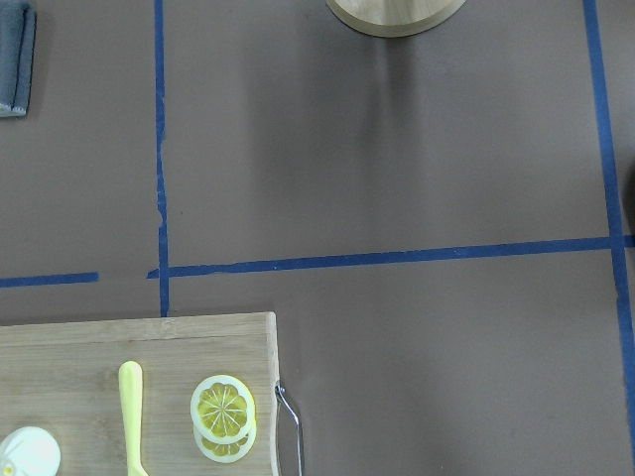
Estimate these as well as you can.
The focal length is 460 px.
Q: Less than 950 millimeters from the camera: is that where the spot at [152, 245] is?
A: yes
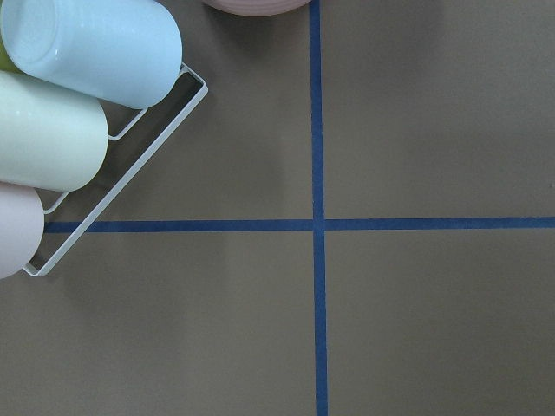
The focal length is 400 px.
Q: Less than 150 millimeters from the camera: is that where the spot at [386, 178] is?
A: no
